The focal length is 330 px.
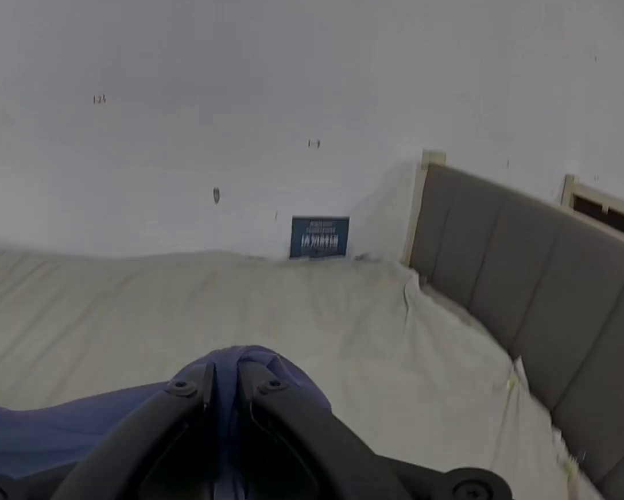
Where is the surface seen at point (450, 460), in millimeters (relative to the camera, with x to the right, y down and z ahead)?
(200, 276, 364)

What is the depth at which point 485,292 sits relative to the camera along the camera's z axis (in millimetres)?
618

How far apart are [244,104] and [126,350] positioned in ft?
2.178

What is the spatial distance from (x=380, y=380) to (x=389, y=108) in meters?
0.730

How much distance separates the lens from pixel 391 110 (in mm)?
891

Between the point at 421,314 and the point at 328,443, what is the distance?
25.90 inches

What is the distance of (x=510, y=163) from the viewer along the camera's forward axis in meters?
1.055

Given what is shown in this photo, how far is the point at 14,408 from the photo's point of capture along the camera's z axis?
29.8cm

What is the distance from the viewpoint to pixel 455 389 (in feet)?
1.588

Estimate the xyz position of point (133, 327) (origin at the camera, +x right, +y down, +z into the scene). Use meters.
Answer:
(-0.332, 0.155, 0.545)

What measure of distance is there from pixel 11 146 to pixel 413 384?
1.198m

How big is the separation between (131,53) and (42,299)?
67.8 cm

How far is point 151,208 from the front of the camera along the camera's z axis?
2.767 feet

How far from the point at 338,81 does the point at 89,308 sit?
84.7cm

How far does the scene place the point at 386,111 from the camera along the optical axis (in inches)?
34.96

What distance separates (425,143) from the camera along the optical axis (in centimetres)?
95.3

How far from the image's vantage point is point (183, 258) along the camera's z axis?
861 mm

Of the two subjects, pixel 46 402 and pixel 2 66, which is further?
pixel 2 66

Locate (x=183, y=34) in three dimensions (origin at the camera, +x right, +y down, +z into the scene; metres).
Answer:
(-0.308, -0.567, 0.682)

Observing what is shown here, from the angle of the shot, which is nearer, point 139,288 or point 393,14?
point 139,288

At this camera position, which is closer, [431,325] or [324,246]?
[431,325]
